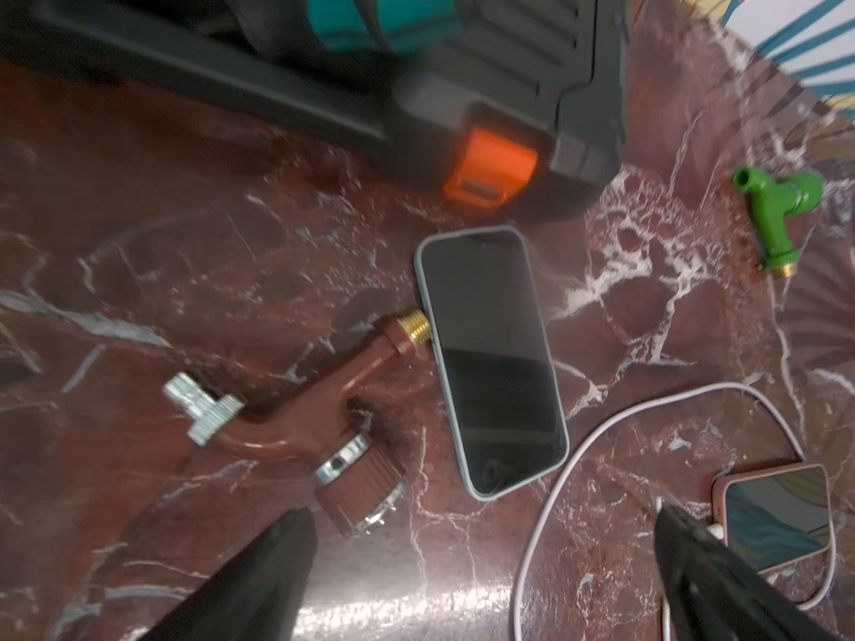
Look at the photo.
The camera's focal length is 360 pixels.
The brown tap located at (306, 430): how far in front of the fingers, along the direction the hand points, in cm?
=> Approximately 6.2 centimetres
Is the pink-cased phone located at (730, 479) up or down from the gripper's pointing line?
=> Down
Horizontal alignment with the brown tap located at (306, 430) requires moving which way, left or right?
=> Left
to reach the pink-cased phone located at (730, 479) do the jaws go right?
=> Yep
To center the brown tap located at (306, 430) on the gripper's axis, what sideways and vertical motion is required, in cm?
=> Left: 8.0 centimetres; down: 2.9 centimetres
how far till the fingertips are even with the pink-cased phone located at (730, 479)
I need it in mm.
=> Approximately 151 millimetres
